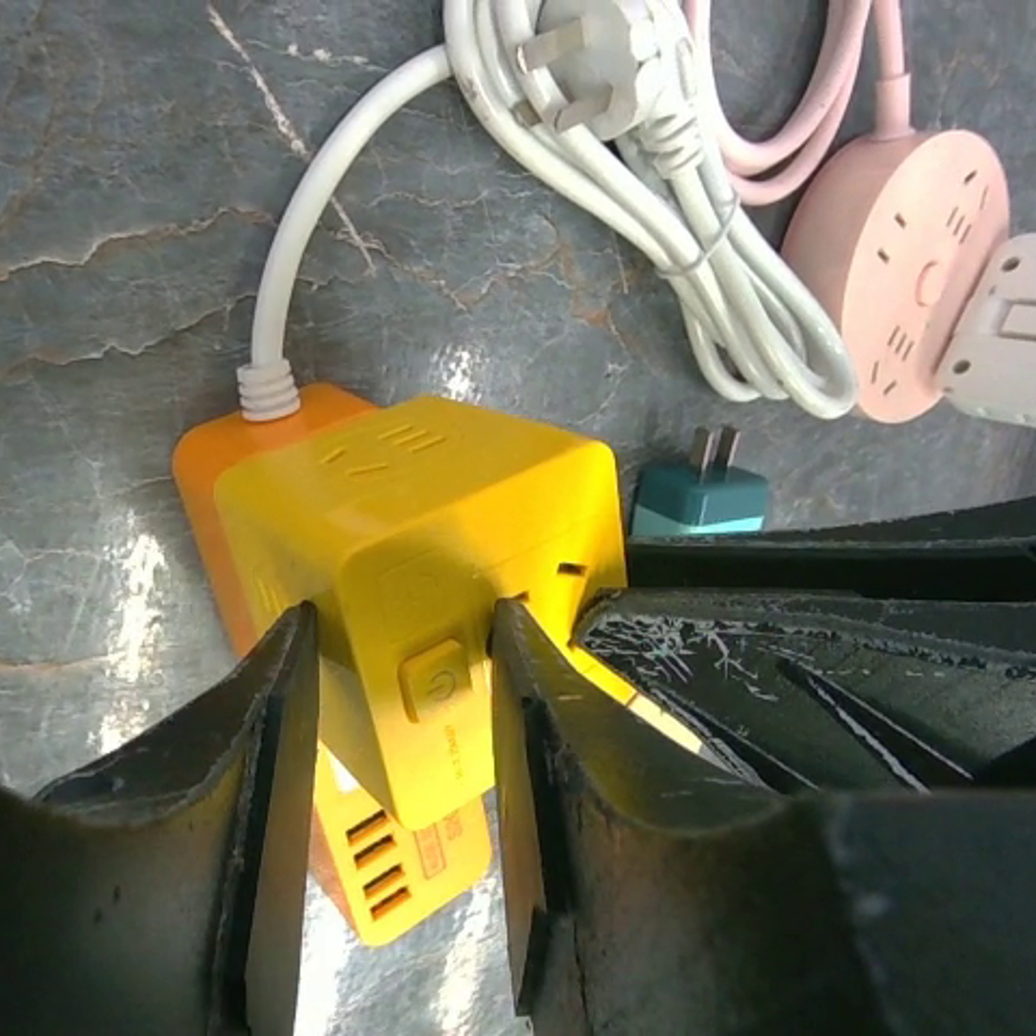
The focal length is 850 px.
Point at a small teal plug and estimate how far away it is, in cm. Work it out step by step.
Location: (700, 480)
Edge pixels: (635, 486), (764, 478)
Size in the image = √((764 - 635)² + (486 - 478)²) = 129 px
Actual size ≈ 4.4 cm
Distance = focal length × actual size / size in the image = 850 × 4.4 / 129 = 29.0 cm
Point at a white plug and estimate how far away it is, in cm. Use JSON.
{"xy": [588, 55], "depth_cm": 19.4}
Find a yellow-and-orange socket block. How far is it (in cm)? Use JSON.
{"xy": [404, 486], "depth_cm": 15.0}
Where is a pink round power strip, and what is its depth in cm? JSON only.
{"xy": [911, 260], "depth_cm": 28.6}
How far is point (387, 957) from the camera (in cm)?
30.0
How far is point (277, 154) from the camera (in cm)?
19.3
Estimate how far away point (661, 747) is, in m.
0.086
